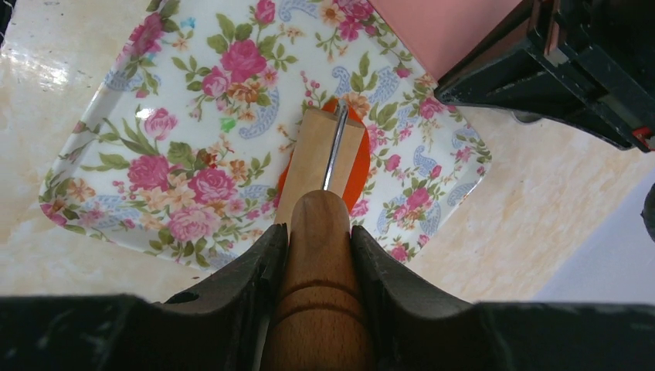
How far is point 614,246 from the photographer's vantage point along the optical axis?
0.529 metres

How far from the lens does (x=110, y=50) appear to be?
17.4cm

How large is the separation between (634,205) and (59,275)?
73.4cm

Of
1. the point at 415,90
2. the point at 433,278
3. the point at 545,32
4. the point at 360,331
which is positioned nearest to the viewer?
the point at 360,331

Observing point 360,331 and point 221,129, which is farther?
point 221,129

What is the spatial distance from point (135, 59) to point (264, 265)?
0.469ft

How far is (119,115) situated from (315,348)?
178 mm

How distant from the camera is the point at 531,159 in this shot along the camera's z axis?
0.372 m

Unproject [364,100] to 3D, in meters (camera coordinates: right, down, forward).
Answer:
(0.027, -0.064, 0.246)

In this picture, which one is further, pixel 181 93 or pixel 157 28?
pixel 181 93

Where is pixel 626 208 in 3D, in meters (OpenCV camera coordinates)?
(0.477, 0.033, 0.528)

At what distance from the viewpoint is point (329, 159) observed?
8.05 inches

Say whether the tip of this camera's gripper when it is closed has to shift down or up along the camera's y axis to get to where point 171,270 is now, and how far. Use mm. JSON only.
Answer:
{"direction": "down", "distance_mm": 43}

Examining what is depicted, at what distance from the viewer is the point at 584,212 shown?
487 millimetres

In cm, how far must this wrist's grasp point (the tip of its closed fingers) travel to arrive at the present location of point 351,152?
8.6

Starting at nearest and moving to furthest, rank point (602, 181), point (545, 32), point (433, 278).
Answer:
point (545, 32) < point (433, 278) < point (602, 181)

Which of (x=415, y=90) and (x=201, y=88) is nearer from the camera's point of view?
(x=201, y=88)

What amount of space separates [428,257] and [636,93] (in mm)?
259

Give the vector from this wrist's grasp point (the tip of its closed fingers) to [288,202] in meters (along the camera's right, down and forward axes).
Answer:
(-0.022, -0.010, 0.073)

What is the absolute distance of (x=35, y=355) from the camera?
0.101 ft

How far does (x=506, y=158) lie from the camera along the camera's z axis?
1.151ft

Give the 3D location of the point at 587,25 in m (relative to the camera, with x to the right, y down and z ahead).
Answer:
(0.121, -0.076, 0.154)

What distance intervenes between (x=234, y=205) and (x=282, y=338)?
0.574ft

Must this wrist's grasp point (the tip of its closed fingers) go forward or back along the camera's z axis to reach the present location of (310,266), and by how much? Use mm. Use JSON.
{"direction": "back", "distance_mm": 42}

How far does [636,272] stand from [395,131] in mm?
501

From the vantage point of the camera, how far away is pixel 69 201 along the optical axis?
0.198 m

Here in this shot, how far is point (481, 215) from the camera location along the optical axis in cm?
38.6
